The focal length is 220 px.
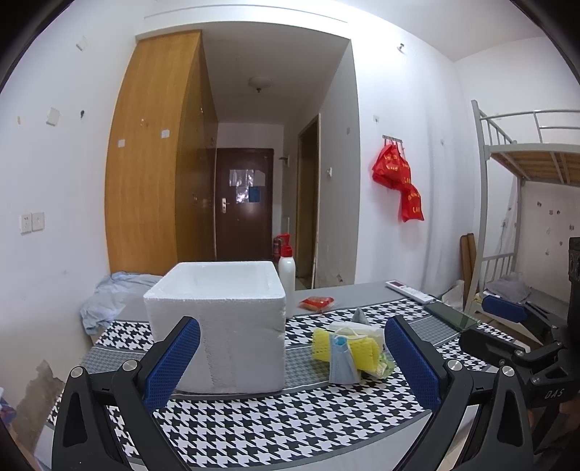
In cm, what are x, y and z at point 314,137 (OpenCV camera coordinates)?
(27.9, -138.6, 244.4)

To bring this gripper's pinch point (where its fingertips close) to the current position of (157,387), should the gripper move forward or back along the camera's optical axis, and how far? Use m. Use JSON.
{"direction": "back", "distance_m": 0.068}

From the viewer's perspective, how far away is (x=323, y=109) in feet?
6.573

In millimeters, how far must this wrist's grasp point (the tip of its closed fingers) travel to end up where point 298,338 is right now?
340

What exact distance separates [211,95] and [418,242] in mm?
2976

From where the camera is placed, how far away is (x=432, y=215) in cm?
170.8

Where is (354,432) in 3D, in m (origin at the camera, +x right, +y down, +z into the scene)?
(0.080, 0.230, 0.206)

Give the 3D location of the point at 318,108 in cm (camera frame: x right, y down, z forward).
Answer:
(29.5, -160.8, 212.6)

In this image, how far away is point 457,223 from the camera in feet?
5.987

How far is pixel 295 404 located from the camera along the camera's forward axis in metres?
0.264

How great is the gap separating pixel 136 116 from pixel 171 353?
1.782m

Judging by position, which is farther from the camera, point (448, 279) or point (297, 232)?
point (297, 232)

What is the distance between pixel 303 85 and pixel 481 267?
266.6 centimetres

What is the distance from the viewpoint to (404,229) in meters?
1.646

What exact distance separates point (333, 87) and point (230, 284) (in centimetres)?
216.2

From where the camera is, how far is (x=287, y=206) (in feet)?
11.739

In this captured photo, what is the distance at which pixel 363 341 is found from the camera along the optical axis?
0.283 metres

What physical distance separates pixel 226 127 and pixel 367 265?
350.2 centimetres

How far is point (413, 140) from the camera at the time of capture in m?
1.518

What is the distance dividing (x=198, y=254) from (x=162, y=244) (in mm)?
931

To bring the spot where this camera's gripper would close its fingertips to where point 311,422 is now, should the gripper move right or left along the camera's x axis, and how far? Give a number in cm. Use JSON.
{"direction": "right", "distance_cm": 2.7}

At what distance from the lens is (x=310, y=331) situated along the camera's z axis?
467 millimetres

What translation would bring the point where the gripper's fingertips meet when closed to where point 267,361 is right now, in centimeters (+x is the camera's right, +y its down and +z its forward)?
(-3.2, 11.1, 14.1)

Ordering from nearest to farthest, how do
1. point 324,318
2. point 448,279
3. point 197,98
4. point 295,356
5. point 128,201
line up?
point 295,356 < point 324,318 < point 128,201 < point 197,98 < point 448,279

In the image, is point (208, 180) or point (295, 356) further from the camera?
point (208, 180)

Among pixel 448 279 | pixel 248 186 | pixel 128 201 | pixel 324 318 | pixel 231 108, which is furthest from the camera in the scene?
pixel 248 186

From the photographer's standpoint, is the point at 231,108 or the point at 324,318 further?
the point at 231,108
